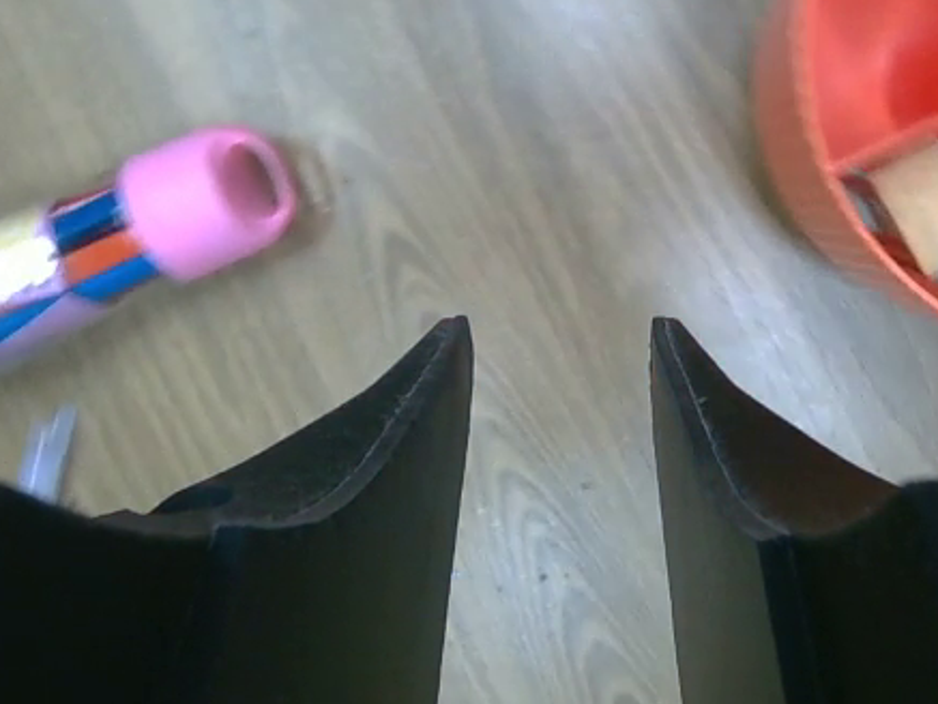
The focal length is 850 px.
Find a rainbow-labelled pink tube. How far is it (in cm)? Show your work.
Location: (204, 200)
Edge pixels: (64, 201), (108, 308)
Apparent size = √((108 - 64)² + (308 - 201)²) = 116 px
True size ≈ 3.5 cm
Depth = focal length · true size / apparent size = 850 · 3.5 / 116 = 25.6 cm
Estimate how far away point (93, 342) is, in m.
0.290
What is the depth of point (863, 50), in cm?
23.8
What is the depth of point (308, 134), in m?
0.287
